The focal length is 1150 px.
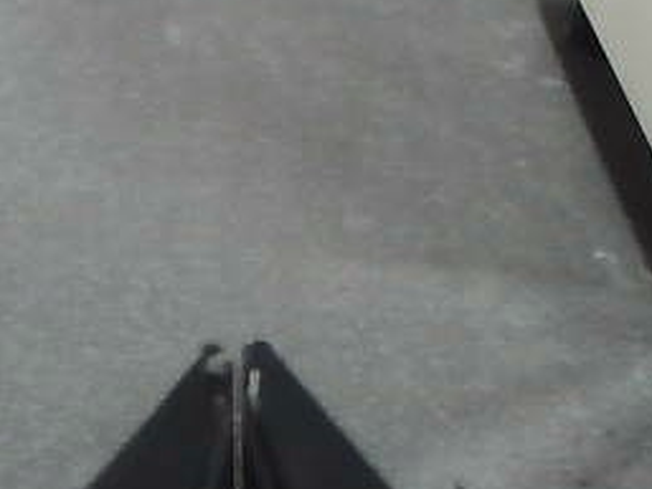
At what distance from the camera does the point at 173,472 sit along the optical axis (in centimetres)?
9.4

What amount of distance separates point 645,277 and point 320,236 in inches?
3.51

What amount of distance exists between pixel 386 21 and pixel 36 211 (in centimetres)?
16.7

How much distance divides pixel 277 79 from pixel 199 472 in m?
0.300

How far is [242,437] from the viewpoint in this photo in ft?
0.333

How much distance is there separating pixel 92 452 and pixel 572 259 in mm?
146

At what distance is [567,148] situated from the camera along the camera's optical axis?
37.3 cm

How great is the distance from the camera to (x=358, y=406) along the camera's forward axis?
0.911ft

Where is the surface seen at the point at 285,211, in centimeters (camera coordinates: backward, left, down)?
(-33.0, 1.2, -0.9)

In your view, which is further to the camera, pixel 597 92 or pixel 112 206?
pixel 597 92

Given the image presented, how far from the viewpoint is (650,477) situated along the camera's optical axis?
10.76 inches

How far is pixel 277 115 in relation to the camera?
368mm

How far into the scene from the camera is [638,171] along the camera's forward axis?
36.7 centimetres

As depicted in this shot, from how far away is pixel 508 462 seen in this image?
27.1 cm

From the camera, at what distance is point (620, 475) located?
0.273m

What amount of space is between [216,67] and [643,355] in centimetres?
16.8

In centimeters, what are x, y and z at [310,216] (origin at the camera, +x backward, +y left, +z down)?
(-33.0, 0.4, -0.8)

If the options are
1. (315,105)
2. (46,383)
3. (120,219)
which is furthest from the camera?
(315,105)

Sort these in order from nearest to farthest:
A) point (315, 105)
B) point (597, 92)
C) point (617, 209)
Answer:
point (617, 209) → point (315, 105) → point (597, 92)

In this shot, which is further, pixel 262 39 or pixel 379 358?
pixel 262 39

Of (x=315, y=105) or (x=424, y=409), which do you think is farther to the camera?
(x=315, y=105)

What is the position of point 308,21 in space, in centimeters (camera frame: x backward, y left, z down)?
(-41.8, 0.6, -8.2)
